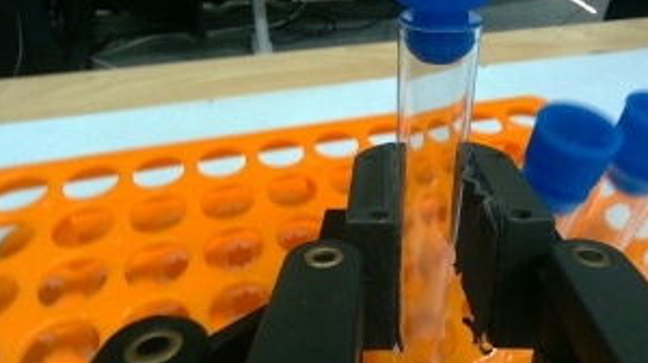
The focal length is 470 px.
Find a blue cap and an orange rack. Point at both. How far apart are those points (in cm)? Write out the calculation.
Blue cap: pixel (577, 139), depth ≈ 9.0 cm
Orange rack: pixel (81, 245), depth ≈ 15.6 cm
Gap across the image ≈ 14.2 cm
Depth gap = 15.6 - 9.0 = 6.6 cm
Straight-line distance = √(gap across the image² + depth gap²) = √(14.2² + 6.6²) = 15.7 cm
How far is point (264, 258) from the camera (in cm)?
14.6
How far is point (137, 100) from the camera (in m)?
0.327
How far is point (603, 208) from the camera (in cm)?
11.2
